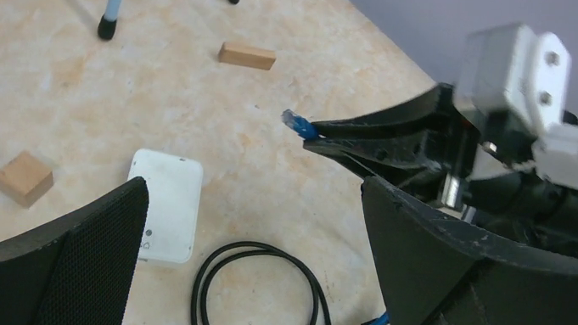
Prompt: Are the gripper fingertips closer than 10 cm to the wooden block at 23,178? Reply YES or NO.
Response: NO

